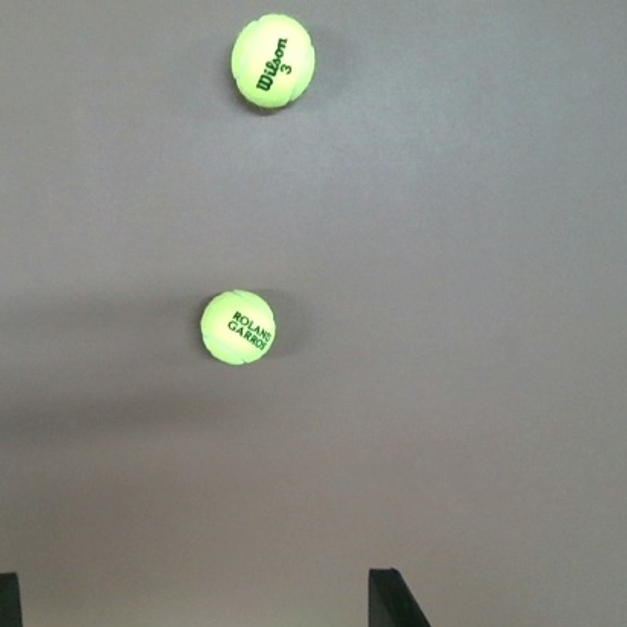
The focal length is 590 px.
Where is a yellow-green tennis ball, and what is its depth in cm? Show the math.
Pixel: (238, 318)
Opposite edges: (202, 334), (273, 320)
Apparent size = √((273 − 202)² + (334 − 320)²) = 72 px
Physical size ≈ 6.7 cm
Depth = focal length × physical size ÷ apparent size = 590 × 6.7 ÷ 72 = 54.9 cm
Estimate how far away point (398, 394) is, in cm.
59.8
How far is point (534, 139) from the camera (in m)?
0.530
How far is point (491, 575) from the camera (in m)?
0.653
